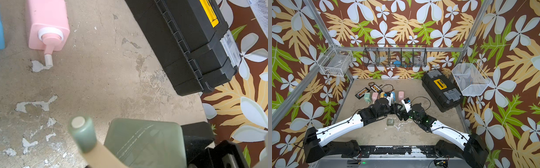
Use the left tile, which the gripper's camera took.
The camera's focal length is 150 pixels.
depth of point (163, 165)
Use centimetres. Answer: about 8.9cm
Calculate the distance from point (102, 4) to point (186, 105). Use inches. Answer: about 16.0in
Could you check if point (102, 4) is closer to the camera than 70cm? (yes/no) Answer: yes
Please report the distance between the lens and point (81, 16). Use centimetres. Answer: about 37.0cm
